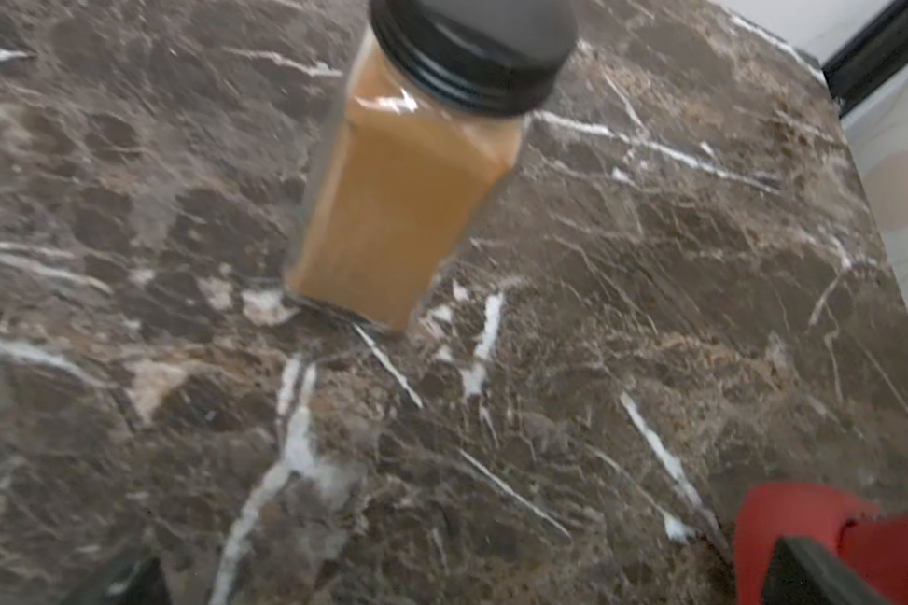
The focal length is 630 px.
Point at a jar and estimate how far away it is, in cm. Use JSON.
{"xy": [465, 48], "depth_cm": 11.5}
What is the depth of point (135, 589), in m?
0.09
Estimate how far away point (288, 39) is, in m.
0.25
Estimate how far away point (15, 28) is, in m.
0.20
